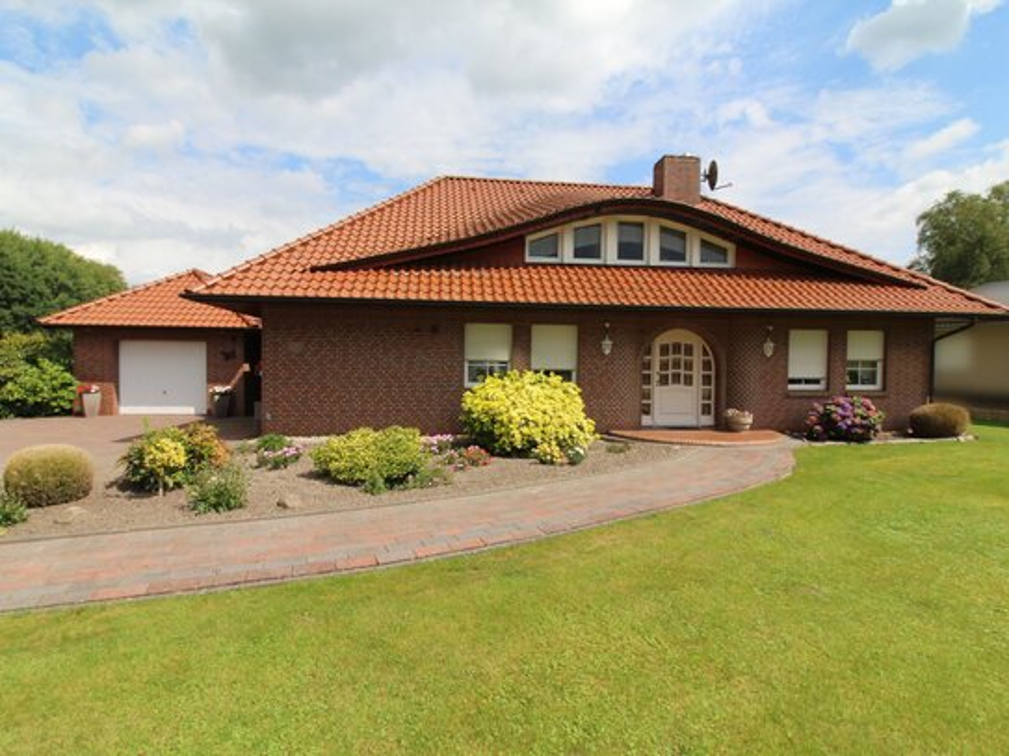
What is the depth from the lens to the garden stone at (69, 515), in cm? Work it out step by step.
Edges: (54, 521), (88, 512)
Physical span parallel to the image plane ≈ 43.4 cm
Span in the image = sqrt((88 - 54)^2 + (521 - 512)^2) = 35 px
Focal length ≈ 550 px
Distance from the camera = focal length * physical span / span in the image = 550 * 43.4 / 35 = 682.0 cm
